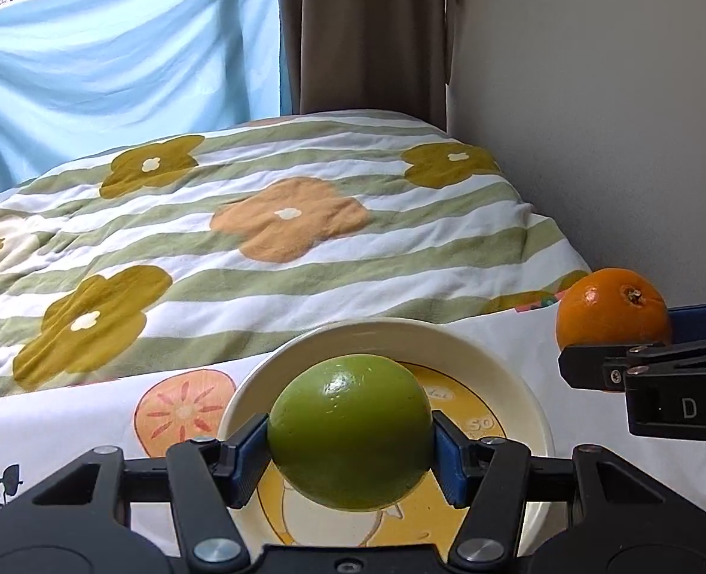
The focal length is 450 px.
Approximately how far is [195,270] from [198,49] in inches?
38.52

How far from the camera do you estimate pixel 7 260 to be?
0.77 metres

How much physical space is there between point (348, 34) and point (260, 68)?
34.1 cm

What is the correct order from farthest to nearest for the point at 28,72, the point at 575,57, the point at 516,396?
the point at 28,72 → the point at 575,57 → the point at 516,396

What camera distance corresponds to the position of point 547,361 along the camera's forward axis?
13.04 inches

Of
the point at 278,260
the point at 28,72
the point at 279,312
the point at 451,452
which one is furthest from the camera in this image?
the point at 28,72

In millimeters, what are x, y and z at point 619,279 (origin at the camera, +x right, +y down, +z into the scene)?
(117, -5, 171)

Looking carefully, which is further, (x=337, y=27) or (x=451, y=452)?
(x=337, y=27)

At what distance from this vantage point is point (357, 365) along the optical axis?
0.13m

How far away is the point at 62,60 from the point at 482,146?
1.39 m

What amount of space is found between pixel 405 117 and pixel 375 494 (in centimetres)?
130.7

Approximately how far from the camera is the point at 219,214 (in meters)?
0.84

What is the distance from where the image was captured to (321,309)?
2.128 ft

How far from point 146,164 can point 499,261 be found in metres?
0.88

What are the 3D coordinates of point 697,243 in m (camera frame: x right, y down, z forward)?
(0.617, -0.092, 0.623)

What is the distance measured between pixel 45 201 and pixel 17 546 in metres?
1.20

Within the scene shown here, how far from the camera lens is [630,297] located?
163 millimetres

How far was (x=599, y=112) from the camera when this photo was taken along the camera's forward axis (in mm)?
782

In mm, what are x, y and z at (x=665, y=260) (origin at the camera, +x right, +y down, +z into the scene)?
(603, -63, 707)

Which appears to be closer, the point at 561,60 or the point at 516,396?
the point at 516,396

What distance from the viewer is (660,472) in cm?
23.8

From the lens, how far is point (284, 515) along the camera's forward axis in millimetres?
235

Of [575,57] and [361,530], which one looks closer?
[361,530]
